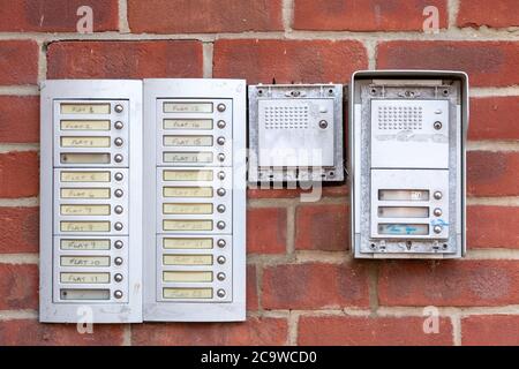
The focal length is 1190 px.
how far away is the weathered brick at 212,333 from the camera in this shot
Measure in feet. Roughly is fine. Tell me briefly.
Answer:
Depth: 5 ft.
Counting whichever dimension is longest, which is bigger, the perforated speaker grille at 399,118 or the weathered brick at 212,333? Tell me briefly.
Answer:
The weathered brick wins.
wondering how long the rectangular metal faceplate at 92,202 is
Measure in feet. Roughly is fine. Tell me briefly.
Answer:
close to 1 ft
What distance is the perforated speaker grille at 399,118 from the camera at? Measure in feet. Roughly is fine. Tell me briefly.
Answer:
Estimated at 5 ft.
Please check if the rectangular metal faceplate at 92,202's width goes beyond 0.3 ft. True or false?
Answer:
true
